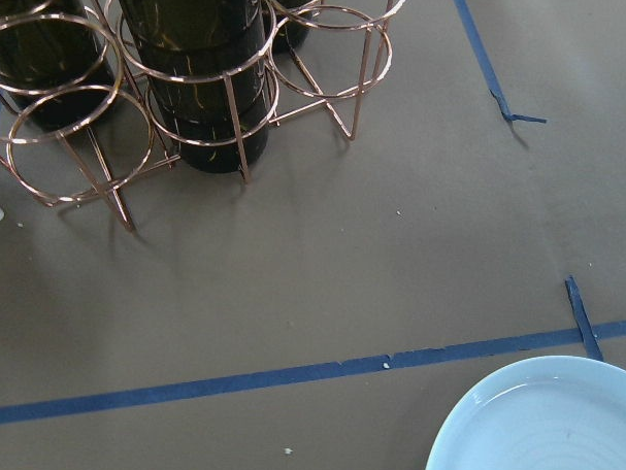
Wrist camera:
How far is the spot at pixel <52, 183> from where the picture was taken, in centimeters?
34.3 cm
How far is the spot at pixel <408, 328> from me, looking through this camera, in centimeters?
31.1 cm
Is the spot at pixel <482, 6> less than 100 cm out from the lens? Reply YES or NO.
YES
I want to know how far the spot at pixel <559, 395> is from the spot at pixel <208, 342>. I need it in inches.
8.6 in
